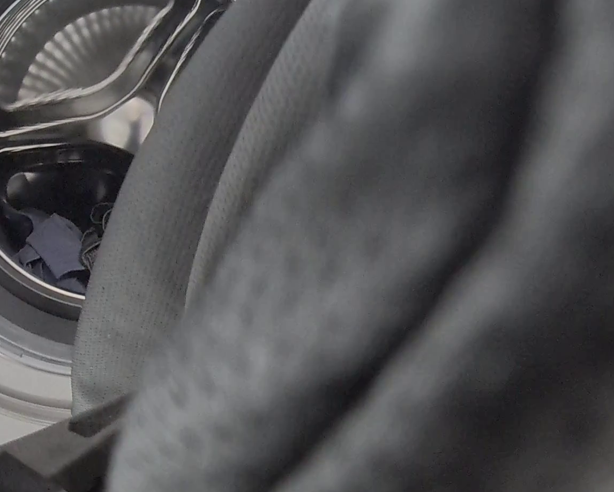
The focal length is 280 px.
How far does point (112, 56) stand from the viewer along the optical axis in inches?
11.58

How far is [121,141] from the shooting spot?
34.7 cm

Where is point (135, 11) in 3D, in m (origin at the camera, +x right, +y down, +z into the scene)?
(-0.259, -0.333, 0.292)

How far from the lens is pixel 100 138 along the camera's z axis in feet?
1.07

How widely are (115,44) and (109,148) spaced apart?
0.15 meters

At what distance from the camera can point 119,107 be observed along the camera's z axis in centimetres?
32.4

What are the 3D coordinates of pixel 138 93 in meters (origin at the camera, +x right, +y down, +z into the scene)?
(-0.241, -0.209, 0.330)

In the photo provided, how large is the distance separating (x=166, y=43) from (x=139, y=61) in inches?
1.95

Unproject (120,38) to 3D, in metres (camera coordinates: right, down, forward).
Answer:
(-0.270, -0.284, 0.292)

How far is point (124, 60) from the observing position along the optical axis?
0.30 metres

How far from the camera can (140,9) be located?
0.965ft

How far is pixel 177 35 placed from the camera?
1.086 ft

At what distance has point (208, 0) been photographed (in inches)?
13.22

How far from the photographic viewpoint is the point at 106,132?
32.9 centimetres
